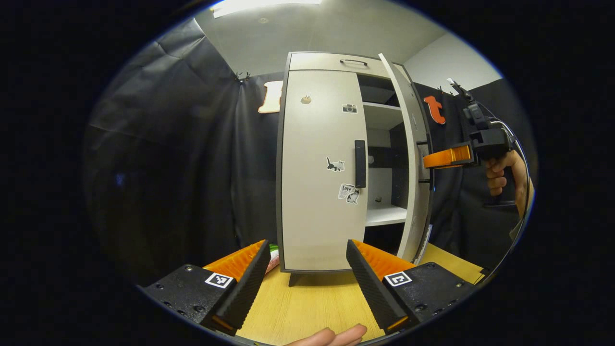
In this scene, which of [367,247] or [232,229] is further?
[232,229]

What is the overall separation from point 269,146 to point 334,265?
76.5 cm

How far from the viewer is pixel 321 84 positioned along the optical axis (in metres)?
0.425

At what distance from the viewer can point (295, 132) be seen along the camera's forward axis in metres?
0.421

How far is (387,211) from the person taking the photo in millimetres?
581

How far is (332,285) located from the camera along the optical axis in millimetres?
456

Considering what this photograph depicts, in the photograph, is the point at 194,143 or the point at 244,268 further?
the point at 194,143

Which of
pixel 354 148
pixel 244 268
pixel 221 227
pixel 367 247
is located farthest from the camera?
pixel 221 227

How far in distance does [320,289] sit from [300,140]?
61.8 centimetres

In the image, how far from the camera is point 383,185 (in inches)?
29.51

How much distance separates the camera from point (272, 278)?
1.682 ft

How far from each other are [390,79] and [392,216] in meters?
0.611

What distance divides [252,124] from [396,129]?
823 millimetres

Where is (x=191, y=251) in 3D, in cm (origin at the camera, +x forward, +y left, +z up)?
(45.4, 51.3, -38.4)

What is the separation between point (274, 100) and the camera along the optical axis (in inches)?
34.18

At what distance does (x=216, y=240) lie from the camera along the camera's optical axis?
654 mm

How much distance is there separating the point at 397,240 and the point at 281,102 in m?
0.807

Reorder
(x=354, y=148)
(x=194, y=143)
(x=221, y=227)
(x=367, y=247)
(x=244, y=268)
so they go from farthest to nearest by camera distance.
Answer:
(x=221, y=227) > (x=194, y=143) > (x=354, y=148) > (x=367, y=247) > (x=244, y=268)

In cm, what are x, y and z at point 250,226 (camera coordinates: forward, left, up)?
(87.0, 35.8, -36.6)

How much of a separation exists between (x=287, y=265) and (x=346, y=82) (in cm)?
72.7

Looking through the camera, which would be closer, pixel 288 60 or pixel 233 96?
pixel 288 60

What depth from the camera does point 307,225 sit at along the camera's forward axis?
424 mm

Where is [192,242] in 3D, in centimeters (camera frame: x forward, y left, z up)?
(47.8, 50.9, -33.9)
